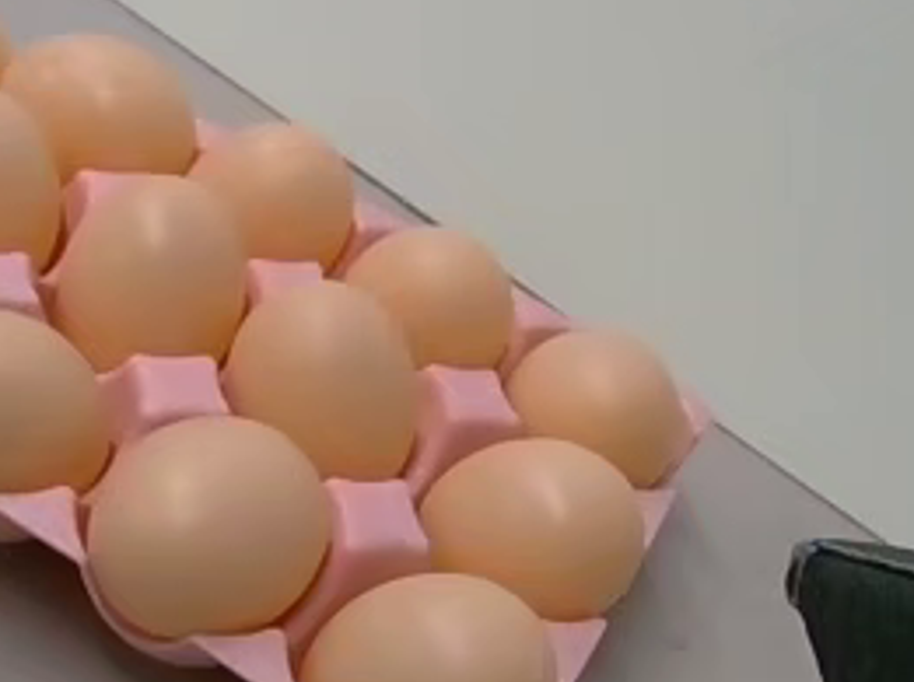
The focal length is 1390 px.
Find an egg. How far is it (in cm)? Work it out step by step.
Pixel: (208, 515)
Opposite edges: (89, 528), (327, 528)
Size in the image = 327 - 89 = 238 px
Real size ~ 4.1 cm
Distance = focal length * real size / size in the image = 1390 * 4.1 / 238 = 23.9 cm
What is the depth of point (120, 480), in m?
0.242
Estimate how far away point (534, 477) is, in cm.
26.6
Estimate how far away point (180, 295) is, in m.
0.284
